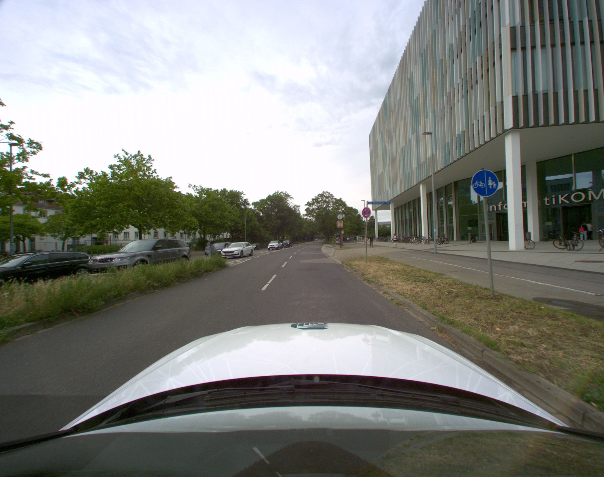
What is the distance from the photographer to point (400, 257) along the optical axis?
15566 mm

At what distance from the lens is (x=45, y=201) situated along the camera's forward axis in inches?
625

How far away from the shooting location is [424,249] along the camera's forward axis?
21.3 meters

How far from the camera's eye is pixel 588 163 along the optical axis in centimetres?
2366

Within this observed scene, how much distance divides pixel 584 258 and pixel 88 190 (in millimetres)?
40709

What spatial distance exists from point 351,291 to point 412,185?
29.9 metres

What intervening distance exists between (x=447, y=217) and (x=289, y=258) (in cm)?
2508

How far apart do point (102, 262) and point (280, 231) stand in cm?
6111

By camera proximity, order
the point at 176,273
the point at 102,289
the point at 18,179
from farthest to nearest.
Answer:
the point at 18,179 → the point at 176,273 → the point at 102,289

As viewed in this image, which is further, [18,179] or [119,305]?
[18,179]

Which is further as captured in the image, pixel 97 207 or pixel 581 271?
pixel 97 207

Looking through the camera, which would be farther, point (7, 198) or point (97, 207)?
point (97, 207)

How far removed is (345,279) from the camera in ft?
28.9

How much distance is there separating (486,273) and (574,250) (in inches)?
424

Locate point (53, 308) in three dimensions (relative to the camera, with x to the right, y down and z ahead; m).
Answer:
(-4.95, 1.37, 4.42)

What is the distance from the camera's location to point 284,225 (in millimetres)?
68887

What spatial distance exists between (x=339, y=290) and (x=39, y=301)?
661cm

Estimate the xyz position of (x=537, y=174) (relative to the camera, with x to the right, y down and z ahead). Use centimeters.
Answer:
(2234, -602, 2185)

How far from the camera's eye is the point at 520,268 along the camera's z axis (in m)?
8.32

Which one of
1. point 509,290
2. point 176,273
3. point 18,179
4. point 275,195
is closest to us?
point 509,290

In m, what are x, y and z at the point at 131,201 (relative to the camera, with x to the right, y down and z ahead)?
(-19.42, -3.95, 25.05)

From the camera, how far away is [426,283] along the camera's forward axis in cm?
670

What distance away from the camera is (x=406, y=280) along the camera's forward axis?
23.9ft
